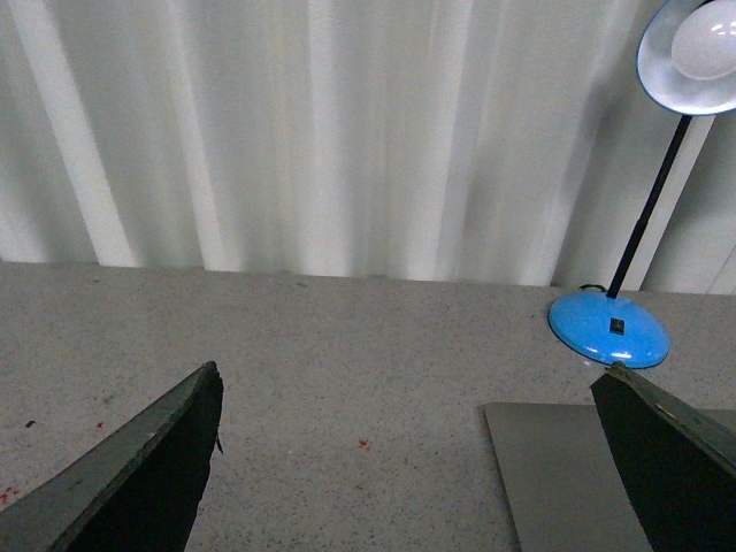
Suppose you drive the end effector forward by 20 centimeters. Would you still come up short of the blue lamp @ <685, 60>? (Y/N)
Y
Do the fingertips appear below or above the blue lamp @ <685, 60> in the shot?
below
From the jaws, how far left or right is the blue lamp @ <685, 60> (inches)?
right 10.2
